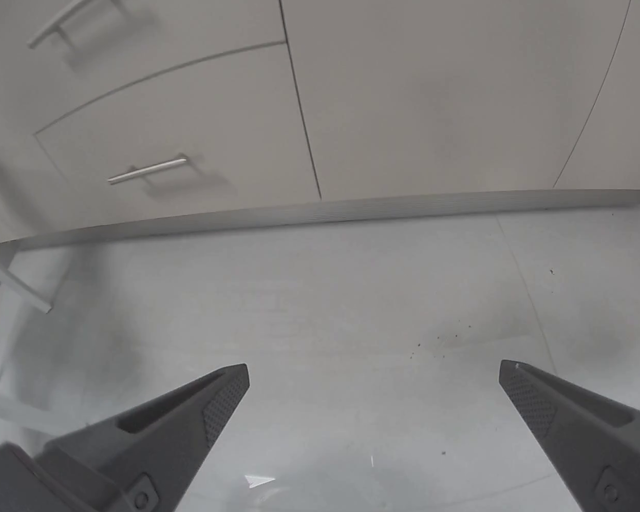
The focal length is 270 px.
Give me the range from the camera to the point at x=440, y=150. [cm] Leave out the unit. 29.8
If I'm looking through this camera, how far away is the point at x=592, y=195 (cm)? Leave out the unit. 37.8
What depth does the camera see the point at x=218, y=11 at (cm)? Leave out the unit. 18.9
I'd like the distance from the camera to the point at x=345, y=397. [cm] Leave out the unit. 33.8
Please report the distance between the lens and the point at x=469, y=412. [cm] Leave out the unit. 28.8
